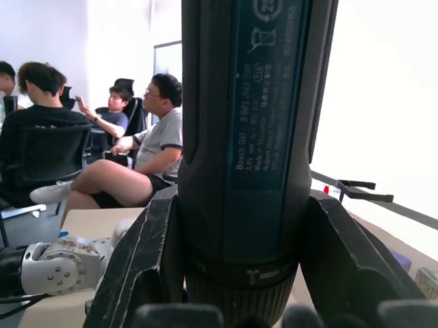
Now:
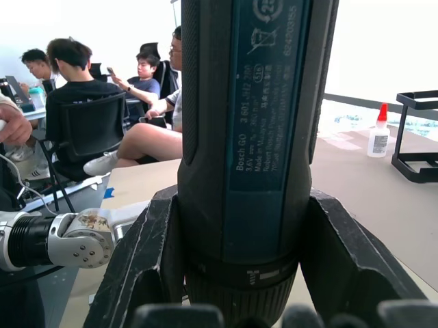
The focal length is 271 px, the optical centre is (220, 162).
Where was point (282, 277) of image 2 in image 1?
on the gripper
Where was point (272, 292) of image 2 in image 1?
on the gripper
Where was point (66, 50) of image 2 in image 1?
[40, 74]
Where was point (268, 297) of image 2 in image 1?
on the gripper
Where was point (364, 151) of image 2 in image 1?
hidden
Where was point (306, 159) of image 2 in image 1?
on the gripper
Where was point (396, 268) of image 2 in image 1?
on the gripper
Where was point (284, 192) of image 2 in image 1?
on the gripper
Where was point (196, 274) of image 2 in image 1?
on the gripper
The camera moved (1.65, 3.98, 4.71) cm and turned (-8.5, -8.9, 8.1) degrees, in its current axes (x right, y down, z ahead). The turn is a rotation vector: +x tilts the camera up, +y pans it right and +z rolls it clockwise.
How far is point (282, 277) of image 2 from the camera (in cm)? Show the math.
In image 1: it moves with the camera, so can't triangulate
Depth ≈ 7.6 cm
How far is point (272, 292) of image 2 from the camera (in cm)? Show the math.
In image 1: it moves with the camera, so can't triangulate
Depth ≈ 7.6 cm
